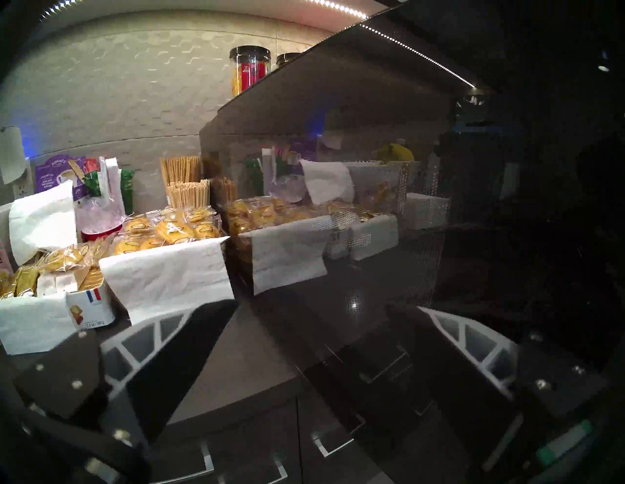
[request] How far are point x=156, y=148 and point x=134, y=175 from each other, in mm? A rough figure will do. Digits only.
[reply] 93
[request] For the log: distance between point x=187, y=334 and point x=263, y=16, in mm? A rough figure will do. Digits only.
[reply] 892
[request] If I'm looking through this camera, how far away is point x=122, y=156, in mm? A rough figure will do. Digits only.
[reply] 550
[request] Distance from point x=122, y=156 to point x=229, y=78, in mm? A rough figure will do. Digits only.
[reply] 367
